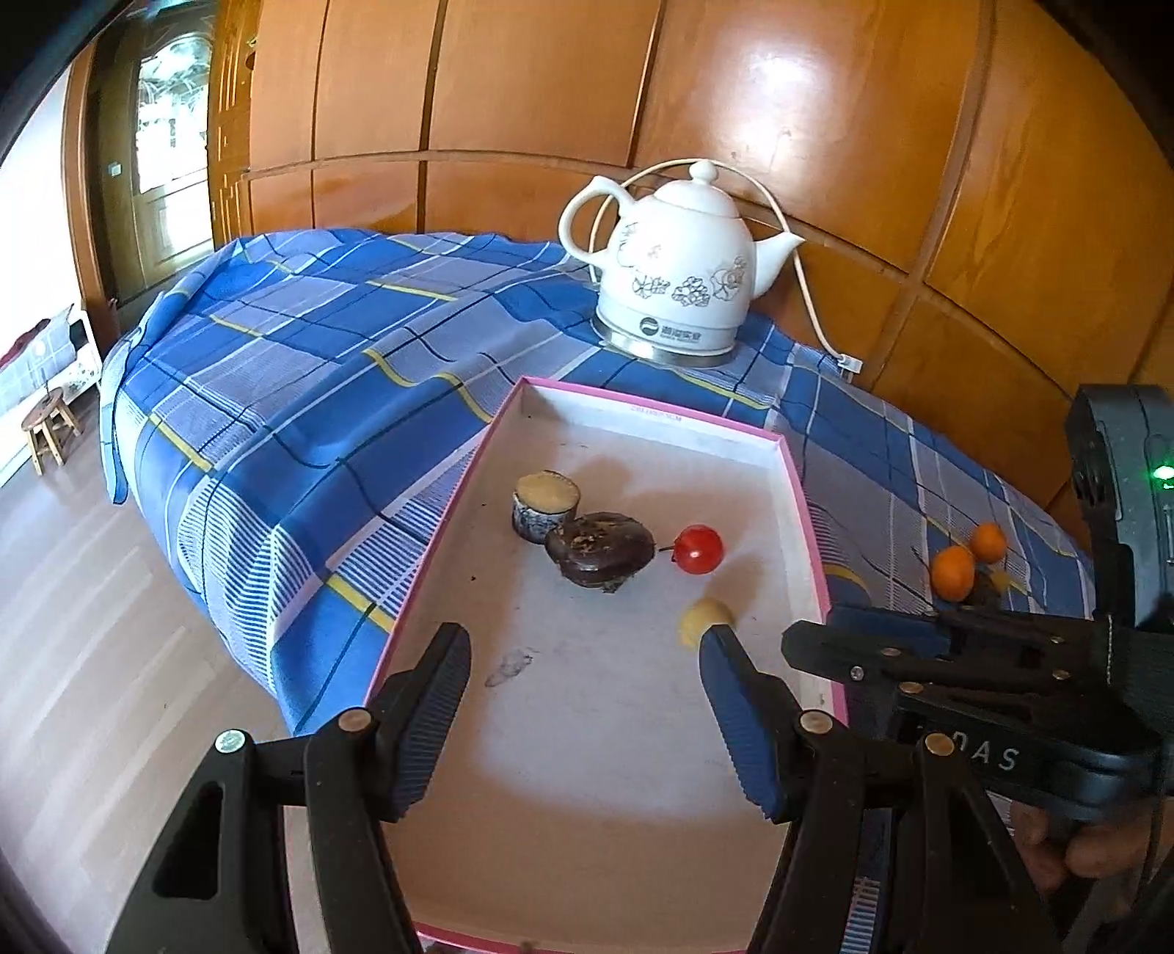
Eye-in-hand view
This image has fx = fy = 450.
[request] If you rotated this photo by 180 degrees, would the white kettle be the lower of the two, compared with the dark brown fruit at [596, 551]?
[reply] Yes.
[request] A laser rangefinder at the camera fires one pulse that strikes both the white kettle and the dark brown fruit at [596, 551]. Does the reflection off the white kettle come back later?
[reply] Yes.
[request] Suppose the picture is drawn on a screen starting at its bottom row. Which shows up first, the white kettle or the dark brown fruit at [596, 551]?
[reply] The dark brown fruit.
